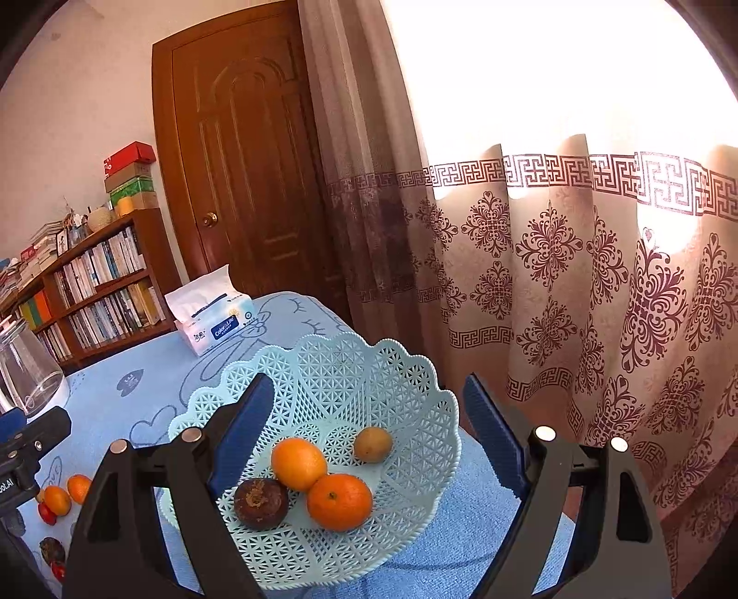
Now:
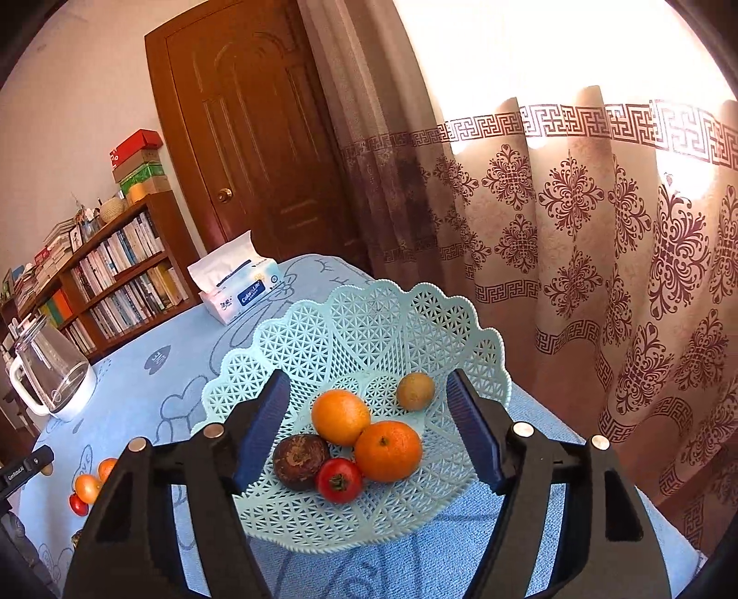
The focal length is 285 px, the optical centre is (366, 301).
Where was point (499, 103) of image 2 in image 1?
[485, 149]
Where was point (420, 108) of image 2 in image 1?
[408, 149]
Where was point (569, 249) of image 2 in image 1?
[544, 300]
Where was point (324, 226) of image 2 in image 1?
[305, 260]
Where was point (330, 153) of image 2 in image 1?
[317, 187]
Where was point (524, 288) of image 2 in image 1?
[498, 334]
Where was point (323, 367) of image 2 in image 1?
[286, 412]
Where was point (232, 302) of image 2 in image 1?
[205, 335]
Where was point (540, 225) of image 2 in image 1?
[515, 276]
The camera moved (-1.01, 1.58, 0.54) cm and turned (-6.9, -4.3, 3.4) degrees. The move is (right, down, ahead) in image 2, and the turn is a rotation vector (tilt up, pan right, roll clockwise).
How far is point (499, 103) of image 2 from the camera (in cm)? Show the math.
Match in image 1: (485, 149)
Lens distortion: too large to triangulate
Estimated depth ≈ 42.8 cm
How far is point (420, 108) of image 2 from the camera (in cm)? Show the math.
Match in image 1: (408, 149)
Lens distortion: too large to triangulate
Estimated depth ≈ 69.5 cm
